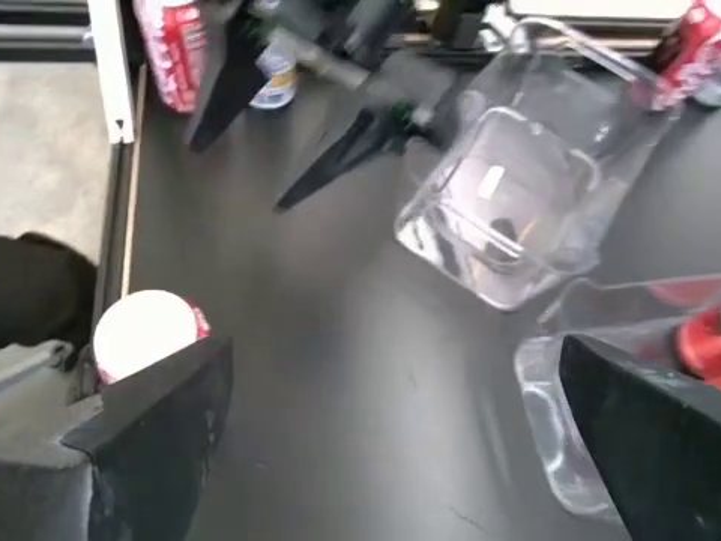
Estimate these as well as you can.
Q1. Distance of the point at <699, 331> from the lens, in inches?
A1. 16.6 in

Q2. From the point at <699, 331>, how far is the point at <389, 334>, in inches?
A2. 10.5 in

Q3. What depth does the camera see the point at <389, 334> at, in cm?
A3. 42.7 cm

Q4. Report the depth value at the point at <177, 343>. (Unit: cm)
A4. 27.3 cm

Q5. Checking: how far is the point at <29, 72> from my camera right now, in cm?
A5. 159.3 cm

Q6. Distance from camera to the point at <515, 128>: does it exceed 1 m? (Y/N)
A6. N

